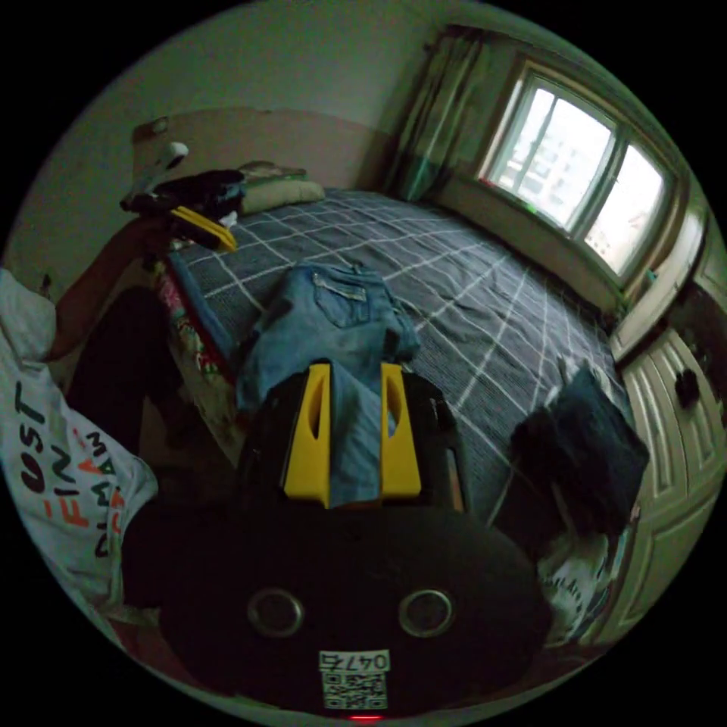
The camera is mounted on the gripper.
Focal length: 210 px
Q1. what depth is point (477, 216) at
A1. about 63.8 in

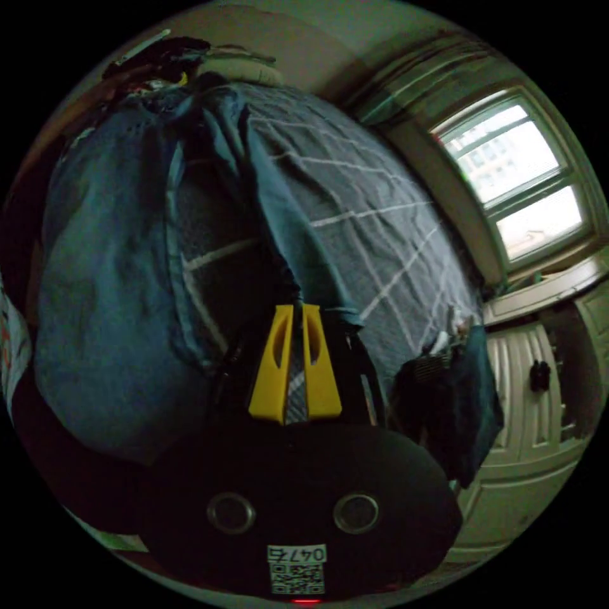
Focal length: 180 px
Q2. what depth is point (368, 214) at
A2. about 19.5 in

